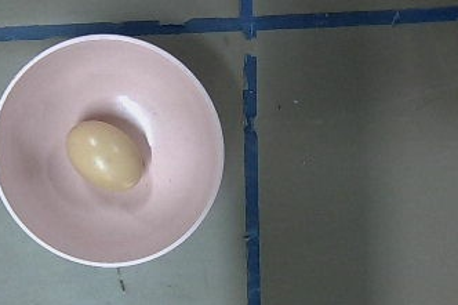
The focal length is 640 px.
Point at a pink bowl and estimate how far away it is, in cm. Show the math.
Pixel: (119, 80)
Edges: (106, 35), (106, 265)
Size in the image = 265 - 35 = 230 px
Actual size ≈ 14.9 cm
Depth = focal length * actual size / size in the image = 640 * 14.9 / 230 = 41.5 cm
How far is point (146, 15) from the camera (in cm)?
45.4
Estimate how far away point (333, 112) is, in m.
0.47
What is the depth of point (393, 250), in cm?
48.9
